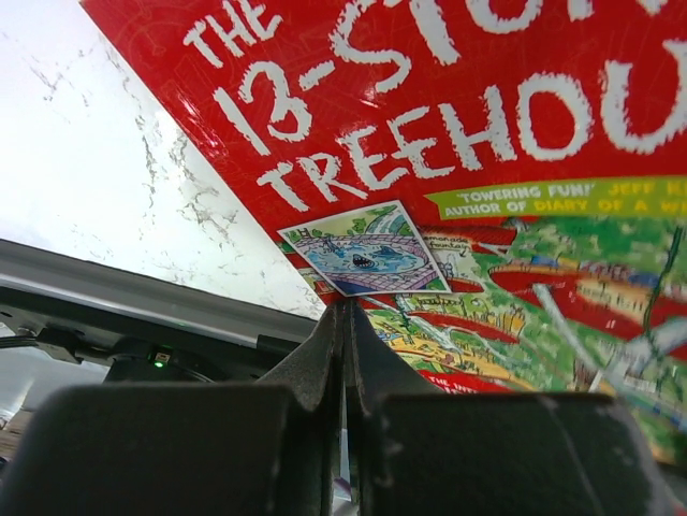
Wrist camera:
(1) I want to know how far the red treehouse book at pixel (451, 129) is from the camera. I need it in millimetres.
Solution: about 81 mm
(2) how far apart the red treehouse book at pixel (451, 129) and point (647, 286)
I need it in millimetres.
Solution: about 60 mm
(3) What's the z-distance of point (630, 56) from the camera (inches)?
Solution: about 2.5 in
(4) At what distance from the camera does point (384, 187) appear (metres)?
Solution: about 0.098 m
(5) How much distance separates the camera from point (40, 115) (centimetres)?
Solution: about 12.0 cm
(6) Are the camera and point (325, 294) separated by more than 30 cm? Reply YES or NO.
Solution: NO
